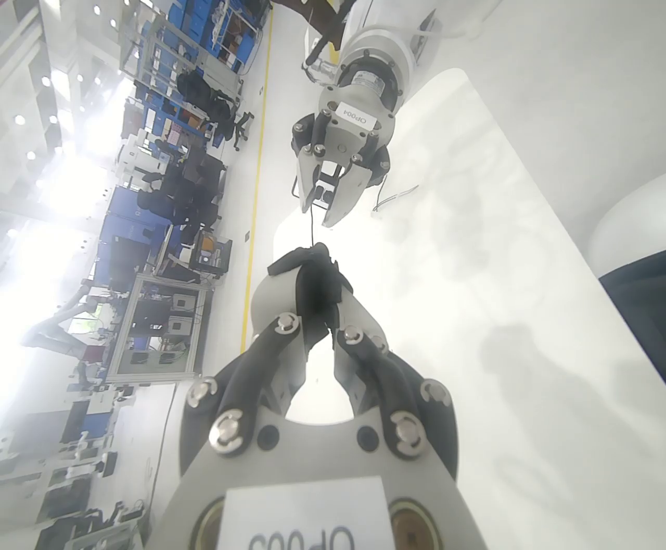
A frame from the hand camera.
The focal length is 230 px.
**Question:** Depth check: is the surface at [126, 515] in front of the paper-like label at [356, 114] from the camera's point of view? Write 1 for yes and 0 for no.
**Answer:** 0

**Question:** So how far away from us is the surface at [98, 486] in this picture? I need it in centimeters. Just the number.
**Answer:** 501

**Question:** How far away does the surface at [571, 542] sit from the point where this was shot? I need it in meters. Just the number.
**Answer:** 0.19

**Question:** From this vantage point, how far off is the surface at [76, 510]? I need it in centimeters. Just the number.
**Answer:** 448

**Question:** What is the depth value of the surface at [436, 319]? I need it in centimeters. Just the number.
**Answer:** 32

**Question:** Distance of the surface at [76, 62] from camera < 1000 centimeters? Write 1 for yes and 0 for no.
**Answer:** 1

